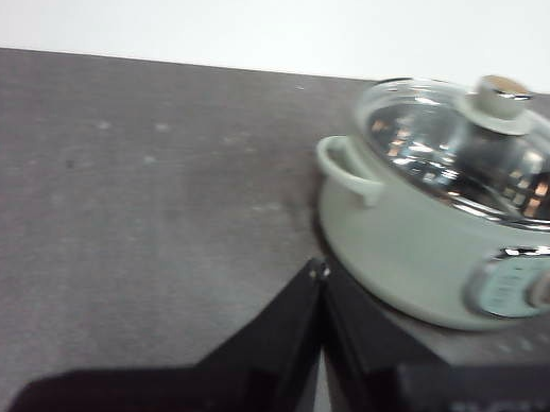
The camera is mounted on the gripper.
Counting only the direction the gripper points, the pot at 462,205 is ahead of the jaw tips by 8.1 in.
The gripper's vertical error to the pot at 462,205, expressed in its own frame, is 2.8 in down.
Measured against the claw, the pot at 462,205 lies right.
